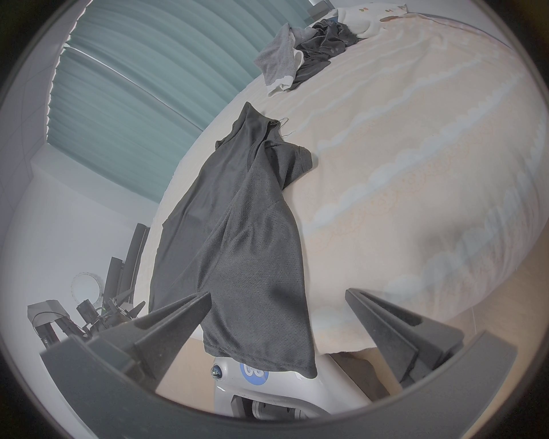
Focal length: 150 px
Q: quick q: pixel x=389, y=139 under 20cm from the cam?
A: Yes
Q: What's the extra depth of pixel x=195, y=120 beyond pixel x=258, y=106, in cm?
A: 94.3
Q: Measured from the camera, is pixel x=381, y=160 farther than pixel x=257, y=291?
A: No
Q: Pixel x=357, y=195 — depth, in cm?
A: 10.9
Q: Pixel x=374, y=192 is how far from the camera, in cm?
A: 10.1
